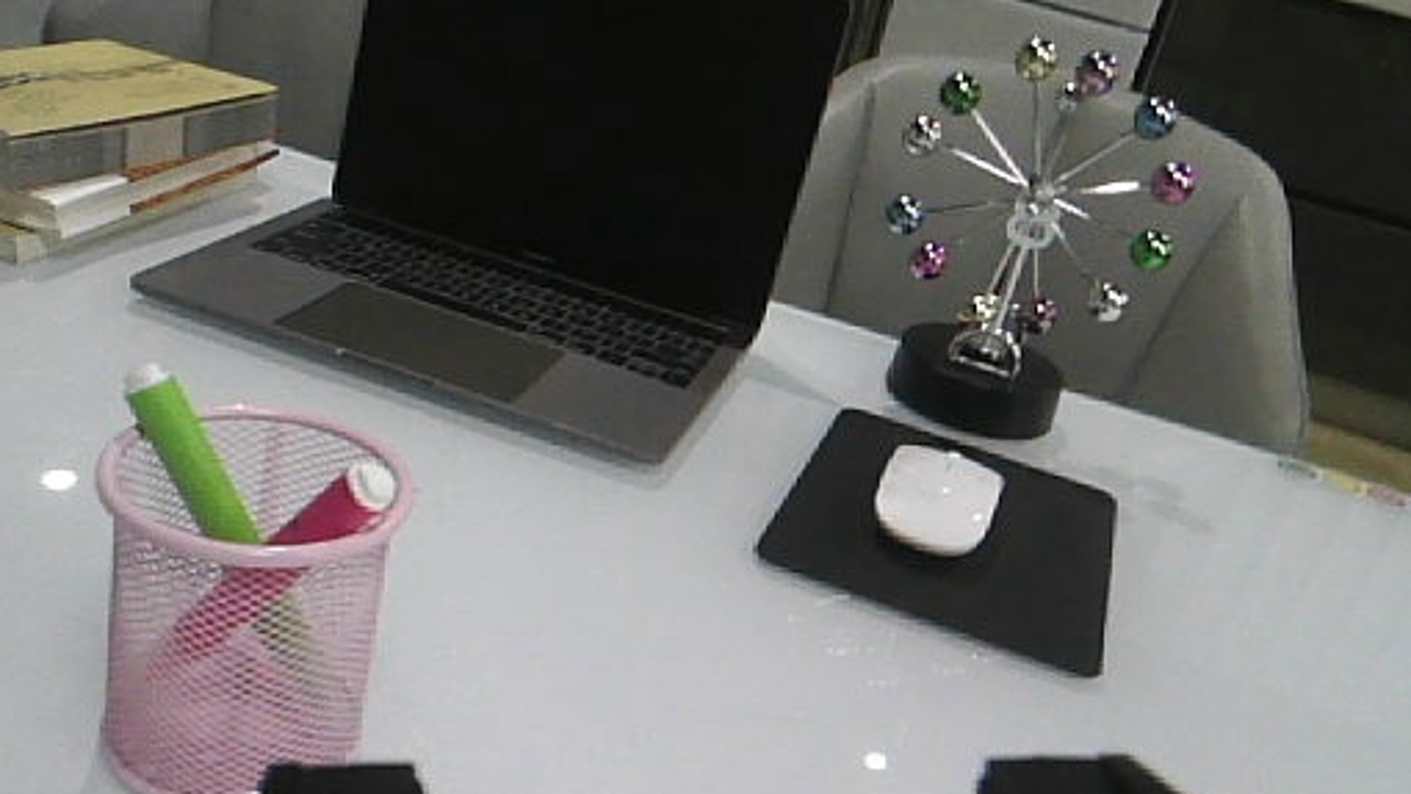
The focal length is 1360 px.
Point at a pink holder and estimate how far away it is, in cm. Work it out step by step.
Position in the image: (239, 643)
Edge pixels: (111, 612), (377, 606)
Span in pixels = sqrt((377 - 111)**2 + (612 - 606)**2) = 266 px
True span ~ 7.5 cm
Distance = focal length * true span / span in pixels = 1360 * 7.5 / 266 = 38.3 cm
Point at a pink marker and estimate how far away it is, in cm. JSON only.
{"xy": [355, 499], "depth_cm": 38.1}
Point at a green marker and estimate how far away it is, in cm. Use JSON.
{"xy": [164, 413], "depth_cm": 40.9}
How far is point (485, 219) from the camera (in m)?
0.879
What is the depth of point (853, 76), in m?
1.075
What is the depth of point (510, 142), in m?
0.861
